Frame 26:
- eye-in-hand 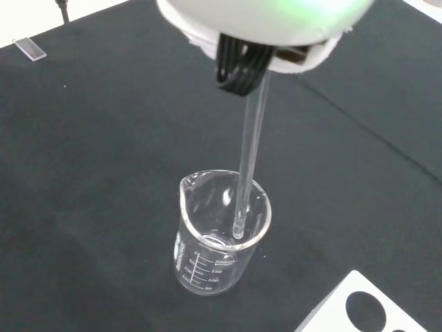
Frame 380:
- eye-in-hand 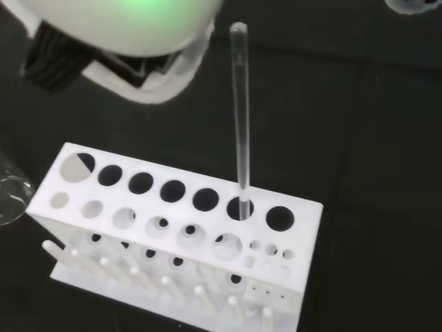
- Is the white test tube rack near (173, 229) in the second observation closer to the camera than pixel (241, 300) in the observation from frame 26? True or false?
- true
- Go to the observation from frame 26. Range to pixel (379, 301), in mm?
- 307 millimetres
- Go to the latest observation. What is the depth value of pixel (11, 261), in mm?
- 431 millimetres
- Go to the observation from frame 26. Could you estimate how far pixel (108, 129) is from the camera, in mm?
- 478 millimetres
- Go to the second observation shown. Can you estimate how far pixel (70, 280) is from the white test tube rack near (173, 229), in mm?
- 148 millimetres
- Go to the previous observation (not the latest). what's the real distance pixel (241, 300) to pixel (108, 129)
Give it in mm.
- 239 millimetres
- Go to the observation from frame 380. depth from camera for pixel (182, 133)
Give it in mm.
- 493 millimetres
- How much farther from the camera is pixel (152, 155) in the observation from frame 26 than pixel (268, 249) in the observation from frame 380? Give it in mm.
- 144 millimetres
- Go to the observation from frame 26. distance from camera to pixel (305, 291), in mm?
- 399 millimetres
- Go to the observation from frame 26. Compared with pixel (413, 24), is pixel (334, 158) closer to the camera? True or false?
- true
